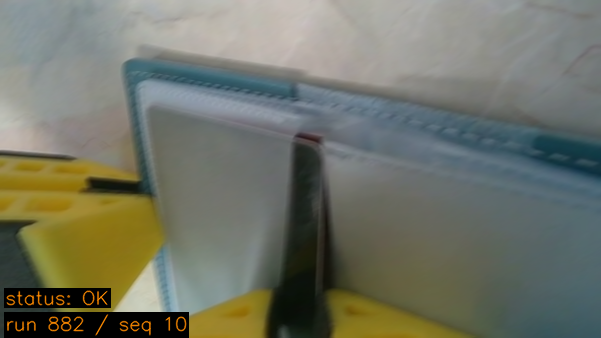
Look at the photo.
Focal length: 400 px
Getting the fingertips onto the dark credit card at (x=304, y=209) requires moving 1mm to the right, 26mm up and 2mm forward.
